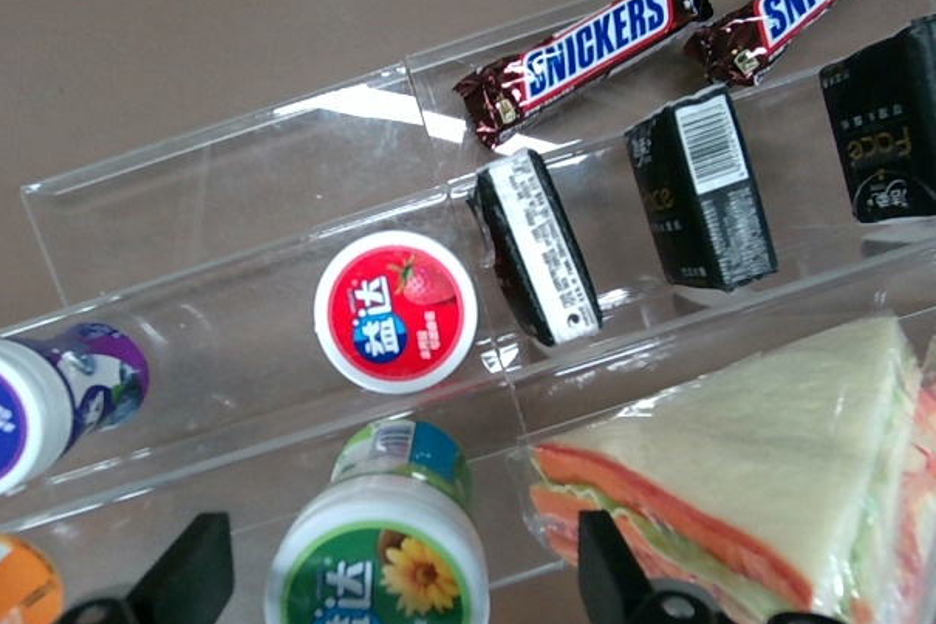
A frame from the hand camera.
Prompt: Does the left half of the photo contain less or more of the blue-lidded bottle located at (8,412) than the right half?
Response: More.

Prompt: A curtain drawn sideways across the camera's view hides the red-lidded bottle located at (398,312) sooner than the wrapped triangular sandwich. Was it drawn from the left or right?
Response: Left.

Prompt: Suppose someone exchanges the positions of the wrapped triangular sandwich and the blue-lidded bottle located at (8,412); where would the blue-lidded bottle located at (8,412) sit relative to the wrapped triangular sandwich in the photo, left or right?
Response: Right.

